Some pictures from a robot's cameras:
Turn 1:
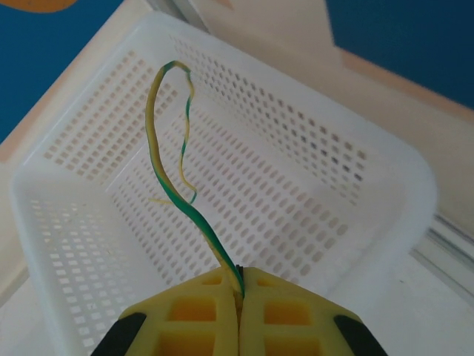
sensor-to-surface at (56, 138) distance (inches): 13.2
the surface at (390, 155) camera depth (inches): 6.1
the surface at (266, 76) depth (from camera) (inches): 8.3
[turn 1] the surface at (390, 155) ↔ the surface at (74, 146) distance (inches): 13.4
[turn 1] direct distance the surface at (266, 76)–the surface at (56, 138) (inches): 10.4
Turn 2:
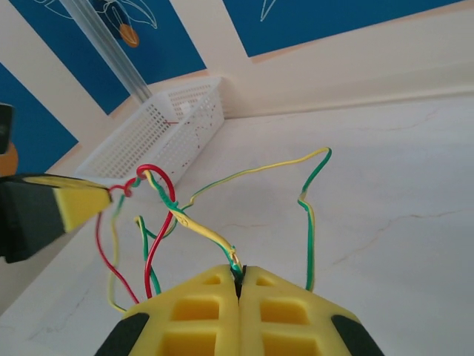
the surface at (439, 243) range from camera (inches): 11.9
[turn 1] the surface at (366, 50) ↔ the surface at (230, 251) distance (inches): 8.2
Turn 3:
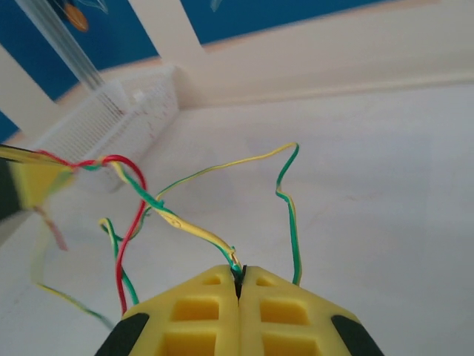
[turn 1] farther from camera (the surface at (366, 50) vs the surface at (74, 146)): surface at (74, 146)
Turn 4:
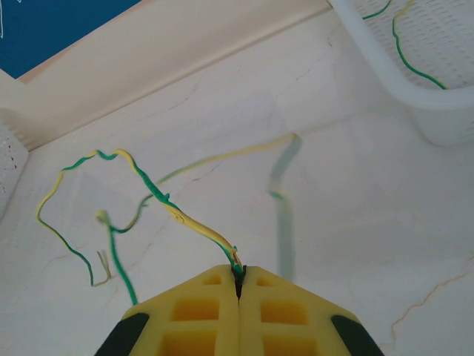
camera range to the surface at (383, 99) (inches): 12.0
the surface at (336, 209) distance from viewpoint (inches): 10.6
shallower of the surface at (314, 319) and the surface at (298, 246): surface at (314, 319)
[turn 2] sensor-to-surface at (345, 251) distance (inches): 13.5
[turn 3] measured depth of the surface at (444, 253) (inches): 10.8
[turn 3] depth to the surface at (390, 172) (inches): 14.3
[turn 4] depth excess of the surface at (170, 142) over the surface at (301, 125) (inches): 3.8
